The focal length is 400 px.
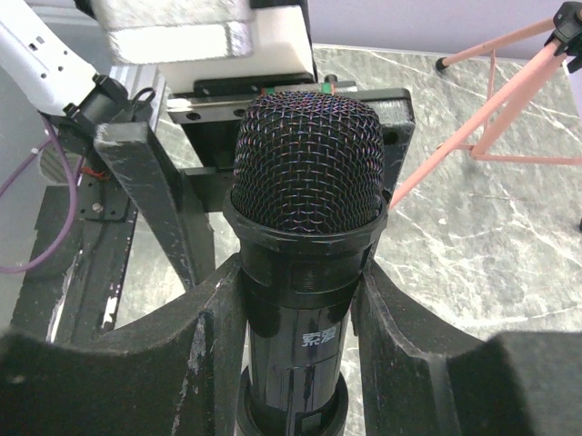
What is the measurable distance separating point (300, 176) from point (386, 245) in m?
0.465

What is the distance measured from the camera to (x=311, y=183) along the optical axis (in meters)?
0.106

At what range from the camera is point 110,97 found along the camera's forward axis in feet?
1.566

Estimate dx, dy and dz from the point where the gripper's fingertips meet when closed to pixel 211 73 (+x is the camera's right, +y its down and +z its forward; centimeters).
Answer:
(-3.6, -7.4, 0.6)

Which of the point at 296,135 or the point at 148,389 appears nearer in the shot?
the point at 148,389

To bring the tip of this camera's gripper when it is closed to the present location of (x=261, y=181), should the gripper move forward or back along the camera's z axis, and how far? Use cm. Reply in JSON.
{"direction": "back", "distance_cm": 3.9}

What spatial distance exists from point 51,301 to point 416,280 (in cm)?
46.9

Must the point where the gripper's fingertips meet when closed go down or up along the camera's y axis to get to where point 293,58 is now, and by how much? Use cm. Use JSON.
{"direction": "up", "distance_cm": 7.5}

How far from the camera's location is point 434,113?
0.641 metres

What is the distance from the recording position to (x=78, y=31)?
0.688 meters

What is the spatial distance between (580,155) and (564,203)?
0.340 ft

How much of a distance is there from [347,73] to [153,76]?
1.055ft

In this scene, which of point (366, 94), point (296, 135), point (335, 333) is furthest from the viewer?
point (366, 94)

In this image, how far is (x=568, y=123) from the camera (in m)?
0.641

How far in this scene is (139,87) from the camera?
25.31 inches

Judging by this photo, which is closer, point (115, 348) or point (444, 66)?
point (115, 348)

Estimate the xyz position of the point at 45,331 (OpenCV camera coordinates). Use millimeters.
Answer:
(-294, 137, 494)

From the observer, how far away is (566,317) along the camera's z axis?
51.2 centimetres

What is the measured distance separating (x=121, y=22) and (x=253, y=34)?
3.5cm

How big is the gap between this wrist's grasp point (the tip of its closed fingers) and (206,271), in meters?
0.082

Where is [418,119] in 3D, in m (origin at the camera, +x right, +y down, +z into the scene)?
(0.211, -0.163, 0.635)

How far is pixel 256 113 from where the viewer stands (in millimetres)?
110

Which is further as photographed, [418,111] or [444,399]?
[418,111]

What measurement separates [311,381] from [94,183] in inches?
20.39

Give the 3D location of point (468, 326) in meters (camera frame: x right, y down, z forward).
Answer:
(0.236, 0.144, 0.506)

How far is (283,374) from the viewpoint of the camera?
0.460 feet

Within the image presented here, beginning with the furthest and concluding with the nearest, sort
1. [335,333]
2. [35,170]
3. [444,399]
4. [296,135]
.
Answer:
[35,170] > [335,333] > [296,135] > [444,399]
